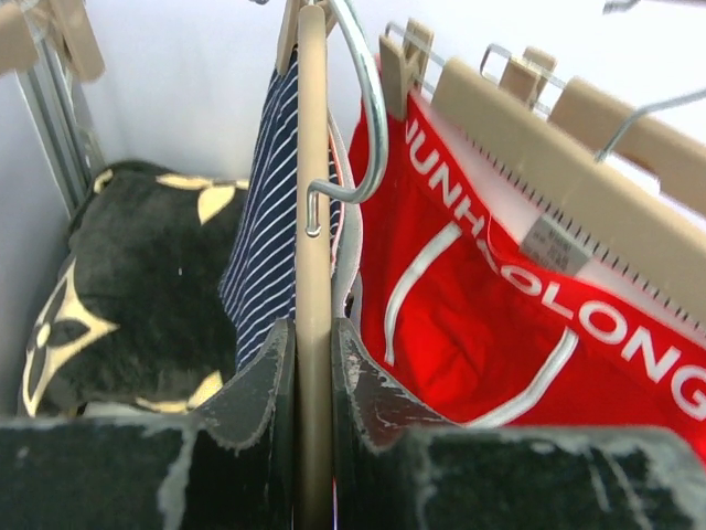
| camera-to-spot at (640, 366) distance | 0.234 meters. |
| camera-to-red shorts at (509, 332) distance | 0.308 meters. |
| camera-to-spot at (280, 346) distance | 0.114 meters. |
